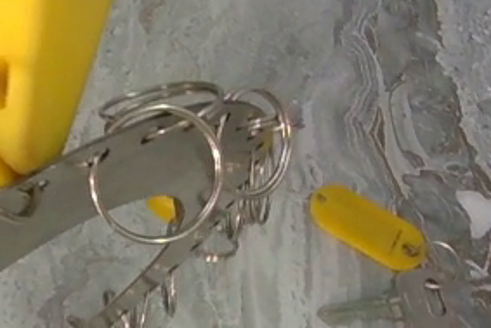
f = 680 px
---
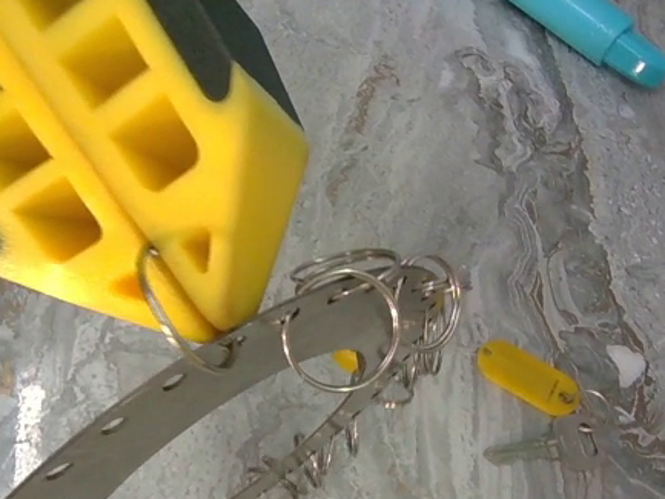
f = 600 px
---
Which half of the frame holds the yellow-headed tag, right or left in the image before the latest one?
right
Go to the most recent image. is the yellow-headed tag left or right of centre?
right
